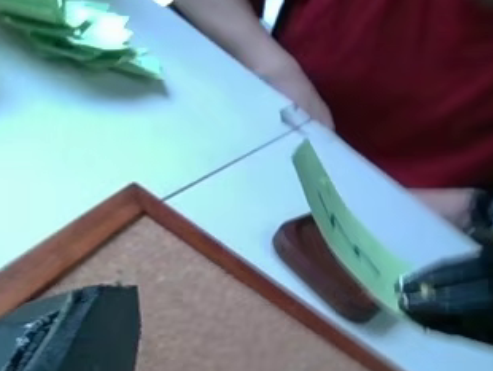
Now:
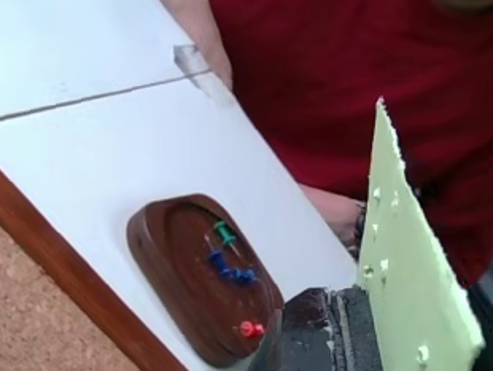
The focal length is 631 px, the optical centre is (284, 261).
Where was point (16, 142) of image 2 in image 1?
[191, 203]
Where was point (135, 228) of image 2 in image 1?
[278, 240]
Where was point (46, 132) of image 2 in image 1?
[207, 193]
